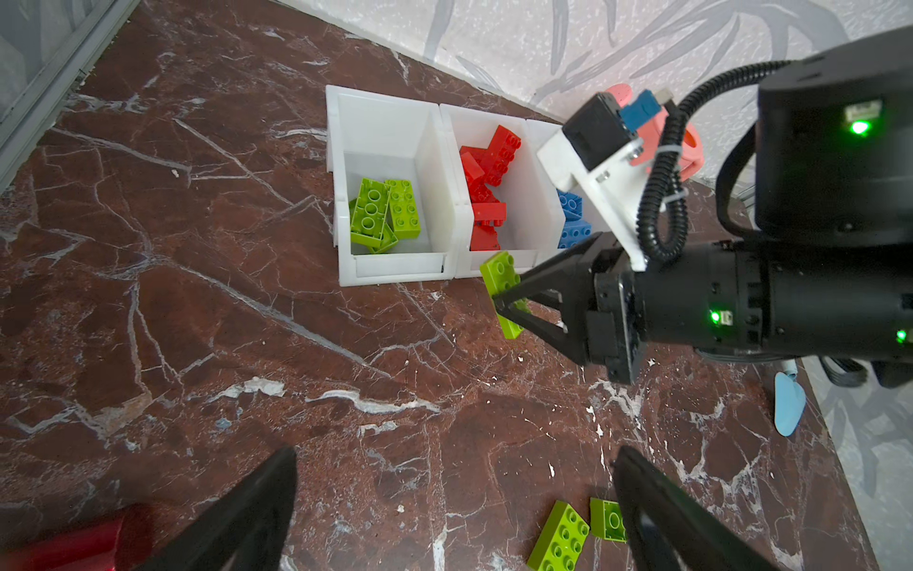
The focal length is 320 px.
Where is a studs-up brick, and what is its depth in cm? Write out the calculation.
Location: (369, 215)
Opposite edges: (364, 245), (374, 181)
Size in pixels = sqrt((374 - 364)**2 + (245 - 181)**2) = 65 px
Real size ~ 7.2 cm
Distance = focal length * real size / size in pixels = 320 * 7.2 / 65 = 35.4 cm
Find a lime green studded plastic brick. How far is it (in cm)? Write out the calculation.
Location: (404, 212)
Opposite edges: (400, 180), (407, 238)
Size in pixels = sqrt((407 - 400)**2 + (238 - 180)**2) = 58 px
Real size ~ 6.8 cm
Distance = focal length * real size / size in pixels = 320 * 6.8 / 58 = 37.5 cm
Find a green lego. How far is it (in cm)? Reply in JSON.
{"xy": [607, 522], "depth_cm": 32.9}
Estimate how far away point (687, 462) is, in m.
0.42
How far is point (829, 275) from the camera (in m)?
0.14
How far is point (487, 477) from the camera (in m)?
0.32
